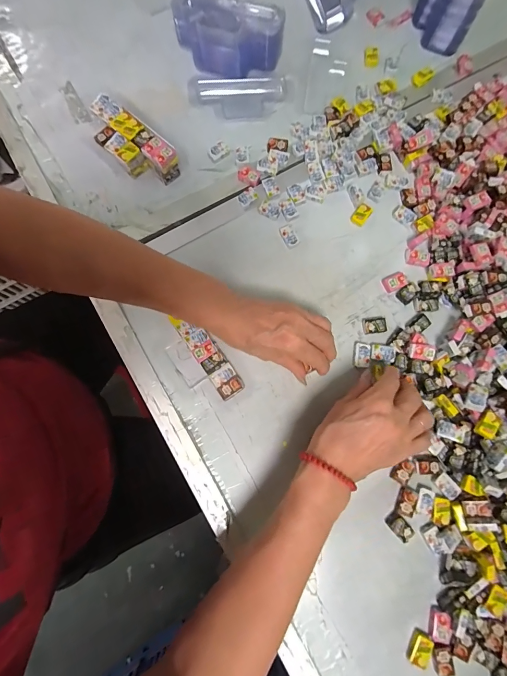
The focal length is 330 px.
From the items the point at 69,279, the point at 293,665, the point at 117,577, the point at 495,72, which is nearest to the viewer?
the point at 69,279

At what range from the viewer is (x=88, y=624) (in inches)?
35.02

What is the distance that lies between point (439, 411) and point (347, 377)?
10.6cm

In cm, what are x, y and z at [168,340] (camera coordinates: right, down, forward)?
(-9.7, 0.3, 37.9)

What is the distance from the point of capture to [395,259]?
1.351 ft

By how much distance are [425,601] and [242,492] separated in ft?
0.70

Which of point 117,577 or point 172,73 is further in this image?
point 117,577

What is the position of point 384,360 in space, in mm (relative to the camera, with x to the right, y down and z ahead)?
(148, 25, 375)

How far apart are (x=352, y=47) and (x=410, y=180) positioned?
224mm

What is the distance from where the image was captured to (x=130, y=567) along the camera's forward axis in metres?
0.96

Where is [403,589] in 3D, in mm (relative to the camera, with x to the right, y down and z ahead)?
(153, 256, 338)

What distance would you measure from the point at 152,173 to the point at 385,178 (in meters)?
0.30

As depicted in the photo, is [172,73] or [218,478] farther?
[172,73]

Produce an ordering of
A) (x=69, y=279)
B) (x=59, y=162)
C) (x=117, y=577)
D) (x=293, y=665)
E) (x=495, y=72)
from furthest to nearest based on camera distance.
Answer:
(x=117, y=577), (x=495, y=72), (x=59, y=162), (x=293, y=665), (x=69, y=279)

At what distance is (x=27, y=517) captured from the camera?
9.46 inches

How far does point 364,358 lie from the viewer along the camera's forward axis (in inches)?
14.79

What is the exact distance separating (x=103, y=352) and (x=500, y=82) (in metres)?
0.70

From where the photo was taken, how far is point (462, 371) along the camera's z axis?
35.9cm

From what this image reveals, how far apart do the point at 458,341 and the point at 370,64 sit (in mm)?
404

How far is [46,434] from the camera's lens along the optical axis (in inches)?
12.55

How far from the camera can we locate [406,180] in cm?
42.3

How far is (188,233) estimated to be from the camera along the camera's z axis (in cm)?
40.8

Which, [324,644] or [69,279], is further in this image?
[324,644]
